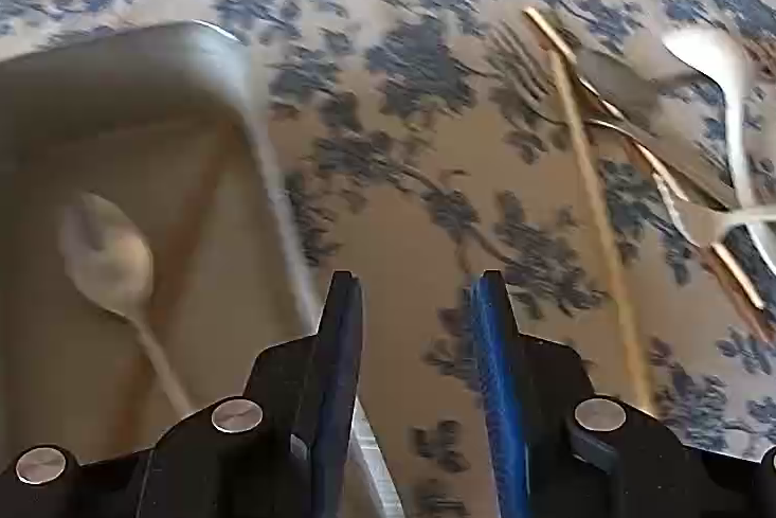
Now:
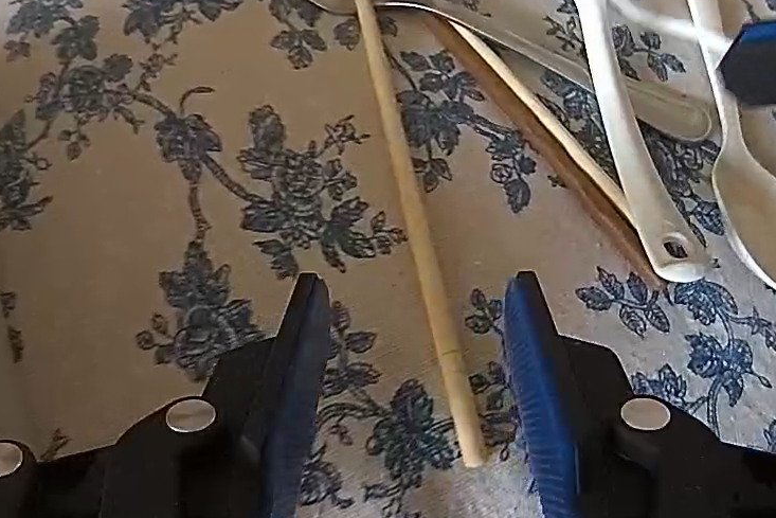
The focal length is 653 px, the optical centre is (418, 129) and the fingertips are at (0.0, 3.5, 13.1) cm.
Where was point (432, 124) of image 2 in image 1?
[624, 217]
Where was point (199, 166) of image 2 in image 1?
[462, 232]
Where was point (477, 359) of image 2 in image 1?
[656, 383]
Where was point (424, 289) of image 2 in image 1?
[625, 334]
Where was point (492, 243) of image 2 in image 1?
[664, 306]
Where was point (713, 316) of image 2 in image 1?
out of view
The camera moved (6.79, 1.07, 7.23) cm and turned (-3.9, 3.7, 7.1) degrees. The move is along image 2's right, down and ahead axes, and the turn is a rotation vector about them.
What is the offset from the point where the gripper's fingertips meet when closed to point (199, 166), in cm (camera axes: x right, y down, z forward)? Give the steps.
Same point in image 1: (462, 232)
Lens distortion: small
Corrected for the turn = (462, 232) rotated by (3.9, -3.7, -7.1) degrees = (429, 183)
Parallax in x = 429 - 199 = 230 px
Pixels from centre = 429 - 418 = 11 px
Depth = (focal length * move right - pixels from centre * move ahead) / parallax = (653 * 6.79 - 11 * 7.23) / 230 = (4433.87 - 79.53) / 230 = 4354.34 / 230 = 18.9 cm
Right of the camera ≈ -6.6 cm
Down from the camera ≈ 1.1 cm
Offset = (right, down, depth) - fingertips = (-6.6, 1.1, 18.9) - (0.0, 3.5, 13.1) = (-6.6, -2.4, 5.8) cm
Between the fingers? no
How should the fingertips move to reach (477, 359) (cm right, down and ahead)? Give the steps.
Same point in image 1: (656, 383)
Lens distortion: too large to triangulate
Depth ≈ 15.4 cm
Right of the camera ≈ 1.5 cm
Down from the camera ≈ 5.7 cm
Offset = (right, down, depth) - fingertips = (1.5, 5.7, 15.4) - (0.0, 3.5, 13.1) = (1.5, 2.2, 2.3) cm
Between the fingers? no
